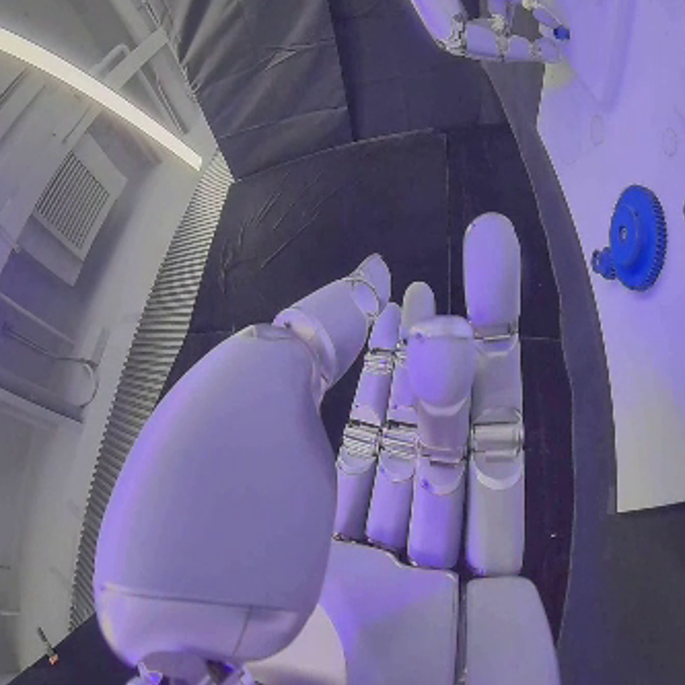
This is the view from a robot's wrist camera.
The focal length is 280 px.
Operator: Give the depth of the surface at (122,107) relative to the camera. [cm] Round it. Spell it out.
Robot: one hundred thirteen centimetres
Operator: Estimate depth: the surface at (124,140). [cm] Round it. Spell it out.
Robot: one hundred ninety centimetres
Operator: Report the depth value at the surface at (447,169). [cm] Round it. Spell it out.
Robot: ninety-one centimetres
